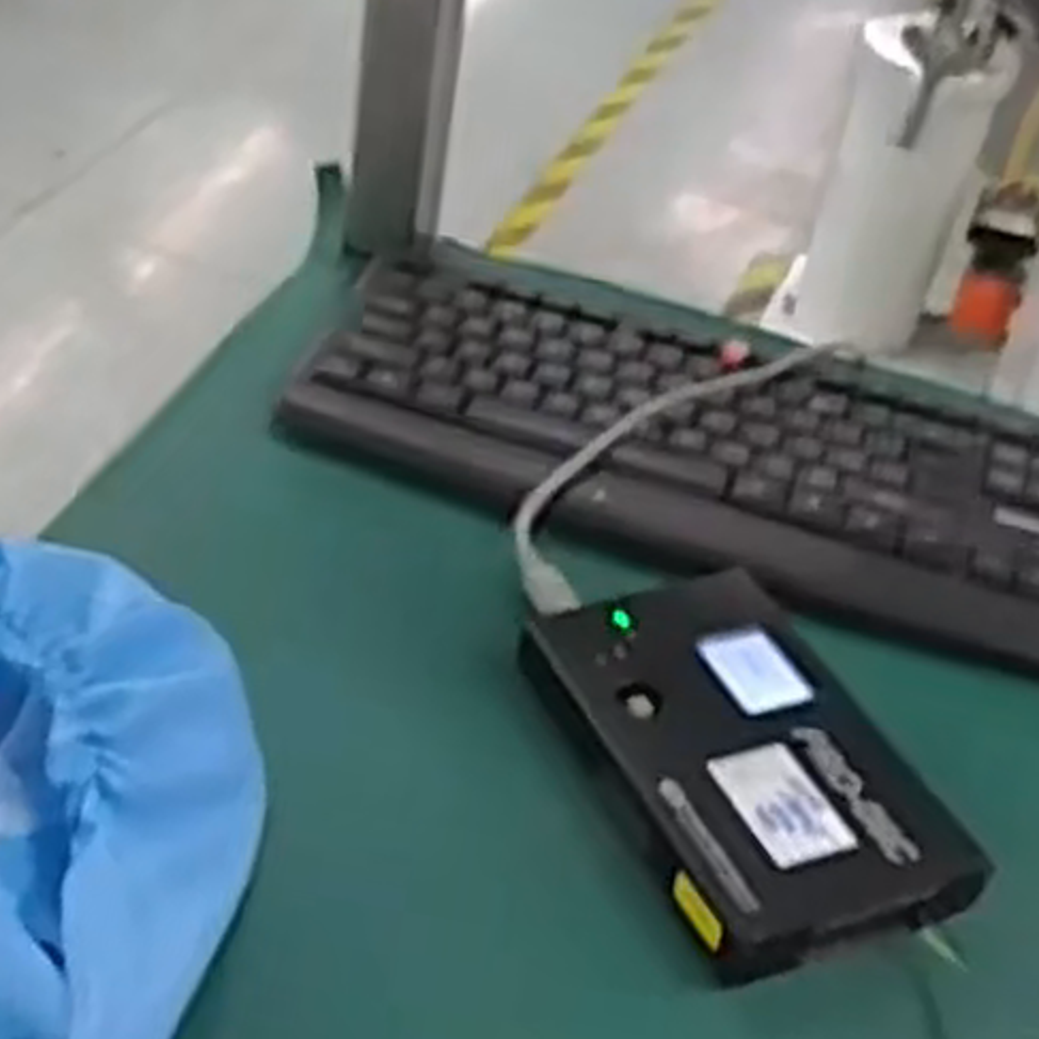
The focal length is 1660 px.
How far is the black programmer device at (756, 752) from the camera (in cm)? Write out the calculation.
Opposite edges: (641, 589), (866, 935)
True span ~ 14.7 cm
Span in the image = sqrt((866 - 641)**2 + (935 - 589)**2) = 413 px
Depth = focal length * true span / span in the image = 1660 * 14.7 / 413 = 59.1 cm
